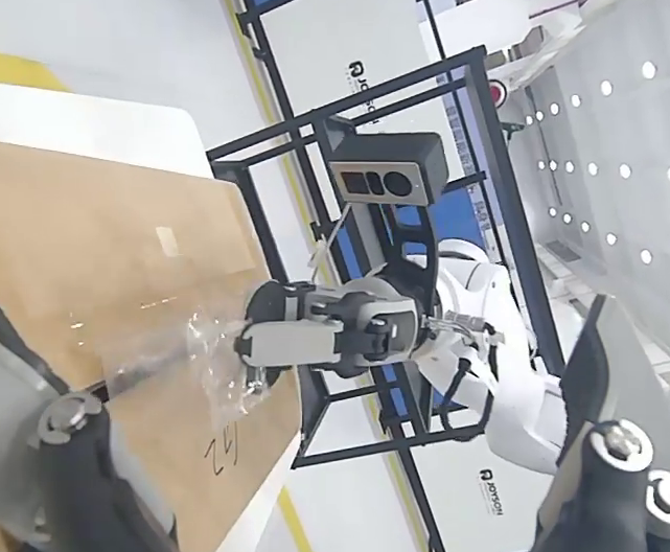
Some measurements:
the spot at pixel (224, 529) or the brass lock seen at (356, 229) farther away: no brass lock visible
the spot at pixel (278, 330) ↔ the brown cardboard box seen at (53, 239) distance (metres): 0.12
